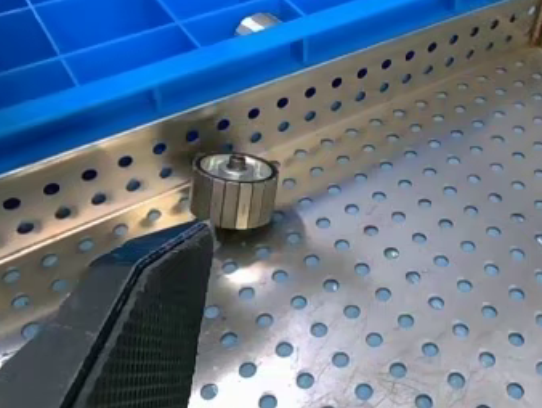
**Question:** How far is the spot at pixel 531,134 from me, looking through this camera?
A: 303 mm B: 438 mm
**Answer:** A

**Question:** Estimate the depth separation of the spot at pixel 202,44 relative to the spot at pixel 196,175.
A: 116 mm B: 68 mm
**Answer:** B

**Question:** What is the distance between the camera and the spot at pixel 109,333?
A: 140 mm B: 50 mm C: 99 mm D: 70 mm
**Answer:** D

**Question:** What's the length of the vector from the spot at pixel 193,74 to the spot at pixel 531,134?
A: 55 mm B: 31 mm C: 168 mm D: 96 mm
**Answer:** C

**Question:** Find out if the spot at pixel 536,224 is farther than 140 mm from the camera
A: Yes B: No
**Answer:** A

